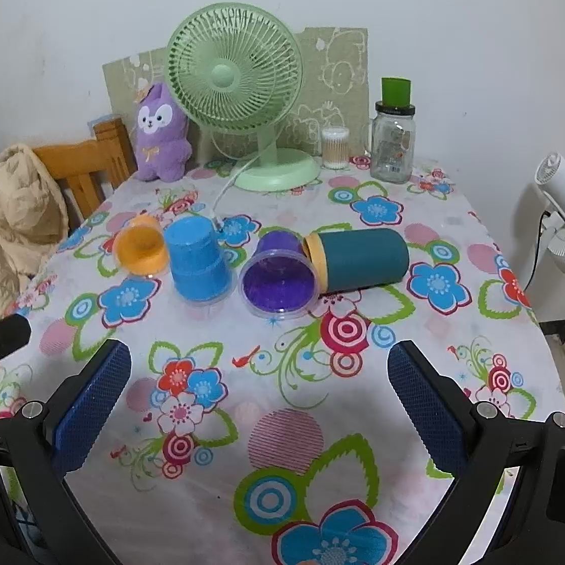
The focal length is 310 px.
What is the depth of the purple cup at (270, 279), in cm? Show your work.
Actual span ≈ 7.5 cm
Edge pixels: (242, 294), (309, 261)
Span in pixels = √((309 − 242)² + (294 − 261)²) = 75 px
Depth = focal length × actual span ÷ span in pixels = 310 × 7.5 ÷ 75 = 31.0 cm
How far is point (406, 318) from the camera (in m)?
0.289
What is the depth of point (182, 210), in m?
0.525
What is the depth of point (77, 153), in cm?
69.7
